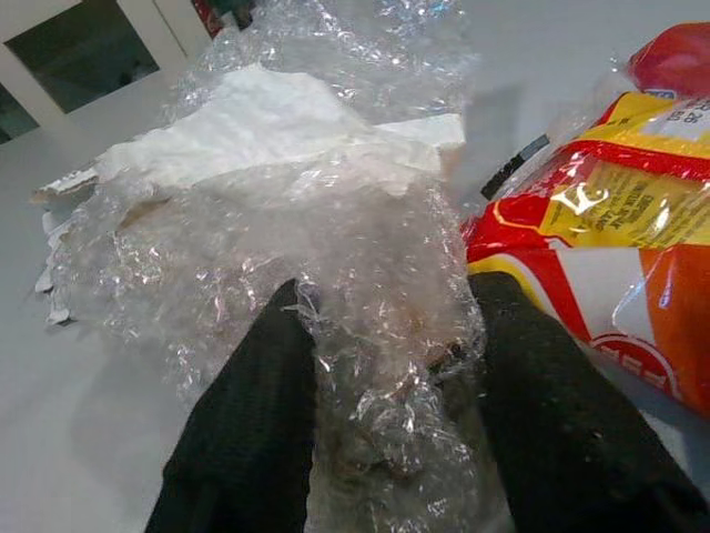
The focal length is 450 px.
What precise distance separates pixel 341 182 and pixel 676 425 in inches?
3.42

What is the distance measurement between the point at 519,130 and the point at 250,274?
0.387 feet

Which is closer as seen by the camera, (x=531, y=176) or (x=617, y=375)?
(x=617, y=375)

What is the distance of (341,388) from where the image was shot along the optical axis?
0.079 meters

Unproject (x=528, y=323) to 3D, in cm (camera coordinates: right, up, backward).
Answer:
(2.8, -0.9, -7.2)

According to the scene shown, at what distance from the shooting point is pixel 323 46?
131mm

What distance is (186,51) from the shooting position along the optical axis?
885 millimetres

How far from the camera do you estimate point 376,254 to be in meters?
0.089

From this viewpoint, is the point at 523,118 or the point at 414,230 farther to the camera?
the point at 523,118

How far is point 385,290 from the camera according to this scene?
3.36 inches

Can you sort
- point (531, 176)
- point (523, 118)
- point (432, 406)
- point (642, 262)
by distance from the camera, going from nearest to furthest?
1. point (432, 406)
2. point (642, 262)
3. point (531, 176)
4. point (523, 118)

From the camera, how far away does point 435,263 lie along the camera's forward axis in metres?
0.087

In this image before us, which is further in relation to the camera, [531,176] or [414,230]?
[531,176]

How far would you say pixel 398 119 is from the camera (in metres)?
0.124

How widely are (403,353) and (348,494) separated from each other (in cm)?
2.7

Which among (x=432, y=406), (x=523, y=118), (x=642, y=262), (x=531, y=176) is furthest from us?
(x=523, y=118)

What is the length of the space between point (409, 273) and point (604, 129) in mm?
81

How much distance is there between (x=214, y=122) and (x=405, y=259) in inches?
3.16

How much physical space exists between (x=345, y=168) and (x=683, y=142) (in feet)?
0.270

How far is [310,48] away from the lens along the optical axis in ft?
0.438

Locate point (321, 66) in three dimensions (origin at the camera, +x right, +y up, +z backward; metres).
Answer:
(-0.010, 0.057, -0.129)

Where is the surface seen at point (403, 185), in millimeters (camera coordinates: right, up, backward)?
(10, 17, -99)

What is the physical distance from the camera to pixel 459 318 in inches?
3.11
